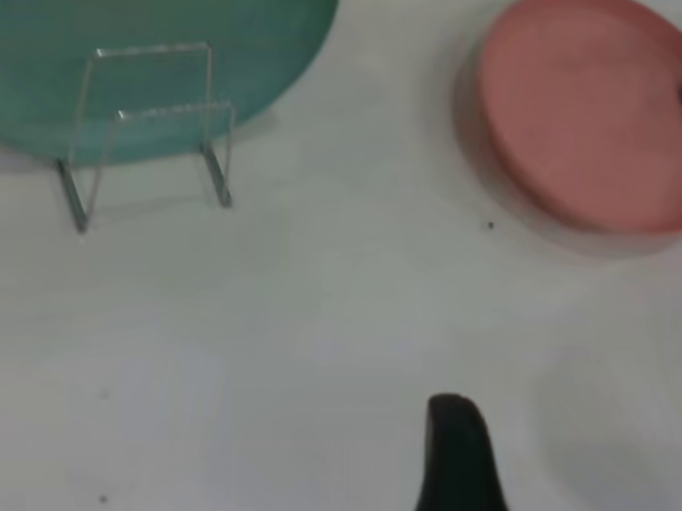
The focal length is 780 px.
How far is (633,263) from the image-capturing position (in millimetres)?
540

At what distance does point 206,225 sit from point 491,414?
0.200m

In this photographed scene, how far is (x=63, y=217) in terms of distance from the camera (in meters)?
0.437

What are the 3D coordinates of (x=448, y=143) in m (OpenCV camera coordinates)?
(0.073, -0.077, 0.539)

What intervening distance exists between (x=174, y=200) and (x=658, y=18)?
41.2cm

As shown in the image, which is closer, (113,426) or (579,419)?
(113,426)

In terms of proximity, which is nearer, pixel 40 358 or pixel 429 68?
pixel 40 358

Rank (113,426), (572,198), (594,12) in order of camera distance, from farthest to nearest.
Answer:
(594,12) > (572,198) > (113,426)

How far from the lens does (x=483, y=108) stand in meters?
0.539

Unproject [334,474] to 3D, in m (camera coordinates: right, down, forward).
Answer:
(-0.003, 0.117, 0.418)

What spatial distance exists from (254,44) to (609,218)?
0.875ft

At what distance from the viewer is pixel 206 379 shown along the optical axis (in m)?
0.420

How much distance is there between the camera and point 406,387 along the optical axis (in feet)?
1.483

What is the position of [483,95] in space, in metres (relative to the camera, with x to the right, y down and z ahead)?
(0.096, -0.107, 0.534)

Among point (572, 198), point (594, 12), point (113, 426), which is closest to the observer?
point (113, 426)

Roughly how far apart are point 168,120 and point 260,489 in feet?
0.706

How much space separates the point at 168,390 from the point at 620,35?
0.451m

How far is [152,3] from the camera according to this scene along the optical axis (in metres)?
0.395

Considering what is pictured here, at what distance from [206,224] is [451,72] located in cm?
22.1

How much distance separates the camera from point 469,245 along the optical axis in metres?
0.508

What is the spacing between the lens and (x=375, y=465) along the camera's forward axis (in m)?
0.427

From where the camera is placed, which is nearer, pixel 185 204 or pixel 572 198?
pixel 185 204

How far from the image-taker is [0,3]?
0.363 m
